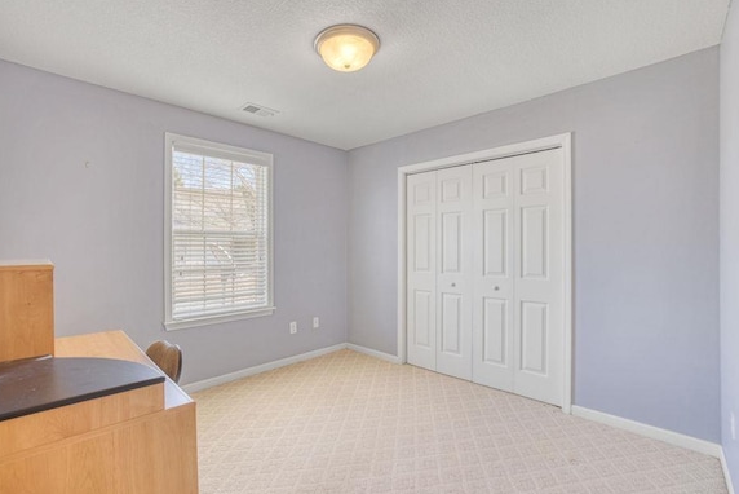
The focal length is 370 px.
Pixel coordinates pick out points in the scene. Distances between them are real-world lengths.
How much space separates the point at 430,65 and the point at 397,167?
5.29 ft

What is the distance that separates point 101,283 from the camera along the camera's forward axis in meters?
2.66

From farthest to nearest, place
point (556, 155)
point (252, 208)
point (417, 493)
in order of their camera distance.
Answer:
point (252, 208) > point (556, 155) > point (417, 493)

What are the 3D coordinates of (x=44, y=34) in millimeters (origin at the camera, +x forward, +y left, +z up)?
(2008, 1854, 1211)

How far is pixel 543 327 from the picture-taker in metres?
3.05

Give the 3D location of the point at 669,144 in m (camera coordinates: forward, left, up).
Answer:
(2.45, -1.94, 0.67)

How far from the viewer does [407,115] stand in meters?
3.40

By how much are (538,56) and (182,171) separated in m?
2.86

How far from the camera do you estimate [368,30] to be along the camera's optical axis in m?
2.03

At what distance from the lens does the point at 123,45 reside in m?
2.14

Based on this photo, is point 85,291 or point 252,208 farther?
point 252,208

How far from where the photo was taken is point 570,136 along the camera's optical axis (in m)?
2.86

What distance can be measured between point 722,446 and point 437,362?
2055mm

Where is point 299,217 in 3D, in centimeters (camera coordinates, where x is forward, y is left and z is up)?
(402, 79, 32)

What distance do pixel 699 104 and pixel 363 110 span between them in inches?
91.0

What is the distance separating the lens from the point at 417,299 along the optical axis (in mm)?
3922

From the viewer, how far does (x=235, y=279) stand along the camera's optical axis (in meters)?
3.49

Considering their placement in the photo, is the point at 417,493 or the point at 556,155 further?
the point at 556,155

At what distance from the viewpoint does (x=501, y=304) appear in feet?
10.8

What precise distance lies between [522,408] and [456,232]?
160 centimetres

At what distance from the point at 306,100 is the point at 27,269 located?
2210 mm

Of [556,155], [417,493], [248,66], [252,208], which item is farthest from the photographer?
[252,208]

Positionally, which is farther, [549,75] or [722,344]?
[549,75]
